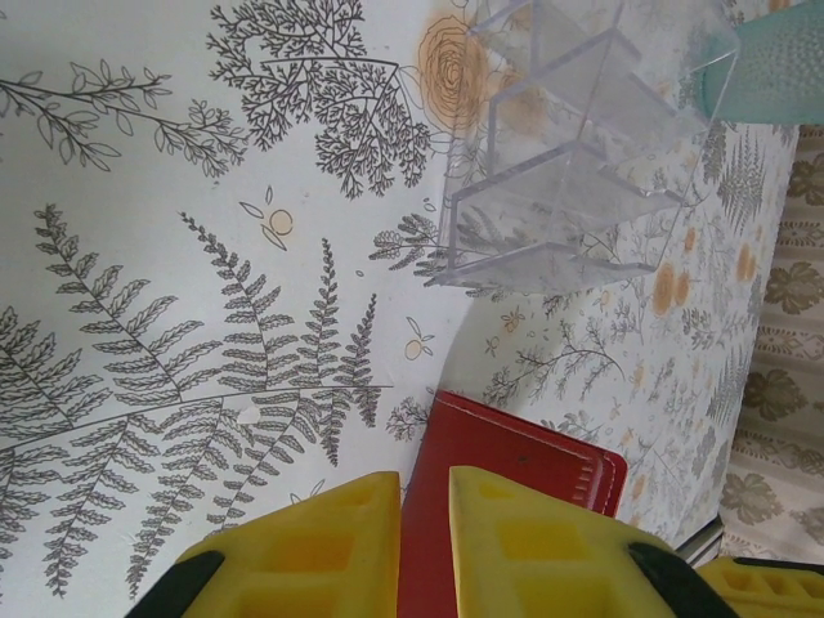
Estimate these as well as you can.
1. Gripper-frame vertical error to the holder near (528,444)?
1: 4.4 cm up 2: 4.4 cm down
2: 4.4 cm down
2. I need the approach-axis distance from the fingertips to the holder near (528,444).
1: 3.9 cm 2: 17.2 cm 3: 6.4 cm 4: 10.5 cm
3: 6.4 cm
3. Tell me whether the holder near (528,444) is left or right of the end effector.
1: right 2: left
1: right
